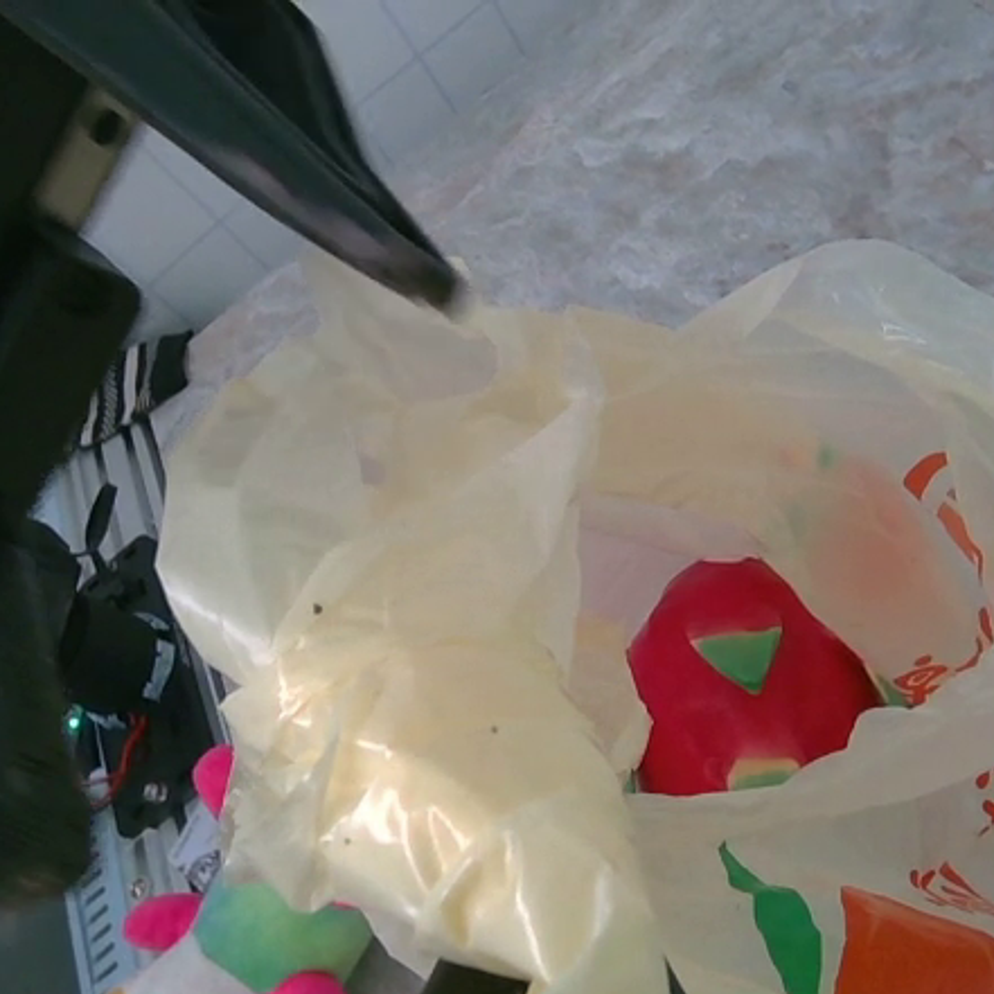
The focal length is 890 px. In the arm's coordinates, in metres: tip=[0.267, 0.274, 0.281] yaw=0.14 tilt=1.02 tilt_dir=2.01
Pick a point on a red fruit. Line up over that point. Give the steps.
Red fruit: pixel (751, 688)
Spot straight below the gripper: (883, 975)
Offset right in the image ~ -0.012 m
Offset up in the image ~ 0.075 m
Image right, in the arm's axes = (cos(yaw), sin(yaw)) = (cos(0.14), sin(0.14)) = (0.990, 0.140)
Image up, in the arm's axes = (-sin(yaw), cos(yaw)) = (-0.140, 0.990)
Move = offset right * image right + offset up * image up = -0.012 * (0.990, 0.140) + 0.075 * (-0.140, 0.990) = (-0.022, 0.073) m
Goal = tip + move = (0.267, 0.274) + (-0.022, 0.073) = (0.245, 0.347) m
Length of the move = sqrt((-0.022)**2 + 0.073**2) = 0.076 m
Lined up before moving (within 0.02 m)? 0.076 >= 0.02, so no
